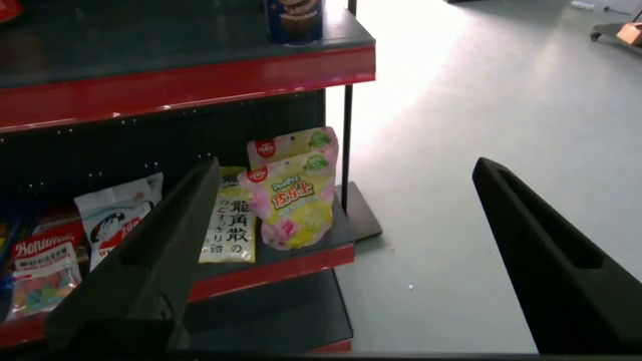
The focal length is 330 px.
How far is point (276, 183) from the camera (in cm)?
58.5
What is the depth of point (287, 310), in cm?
100.2
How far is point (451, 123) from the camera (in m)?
1.943
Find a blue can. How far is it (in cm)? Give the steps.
Location: (295, 15)
Edges: (268, 22), (322, 22)
Apparent span = 322 - 268 = 54 px
Actual span ≈ 6.0 cm
Distance from the camera = focal length · actual span / apparent span = 330 · 6.0 / 54 = 36.7 cm
